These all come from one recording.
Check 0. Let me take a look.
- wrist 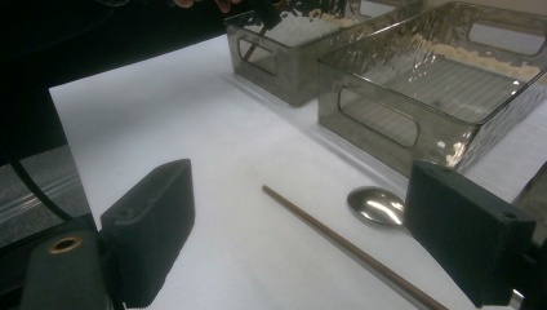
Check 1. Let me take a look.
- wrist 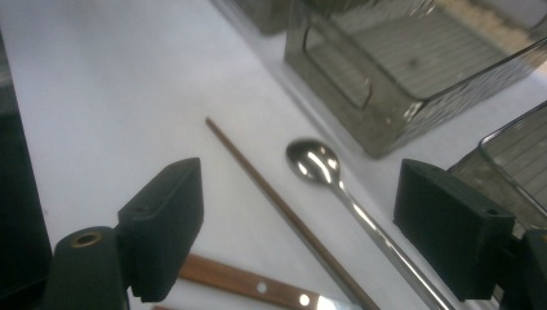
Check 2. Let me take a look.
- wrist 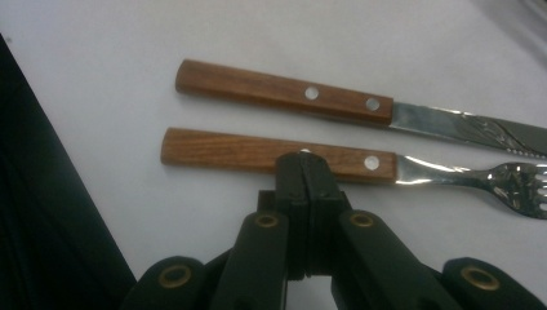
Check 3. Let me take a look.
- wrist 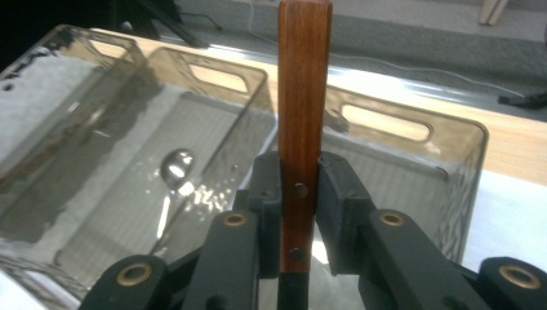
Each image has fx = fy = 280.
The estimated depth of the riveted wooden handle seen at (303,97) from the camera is 8.0 cm.
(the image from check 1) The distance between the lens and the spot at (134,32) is 30.3 cm.
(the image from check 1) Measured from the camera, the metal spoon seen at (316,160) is 23.7 cm away.
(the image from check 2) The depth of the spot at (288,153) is 11.2 cm.
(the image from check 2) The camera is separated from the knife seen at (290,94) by 12.4 cm.
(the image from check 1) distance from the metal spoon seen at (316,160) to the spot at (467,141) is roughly 15.0 cm
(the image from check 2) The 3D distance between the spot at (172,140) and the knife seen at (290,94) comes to 5.5 cm.
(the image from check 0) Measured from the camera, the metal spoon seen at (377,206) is 23.4 cm away.
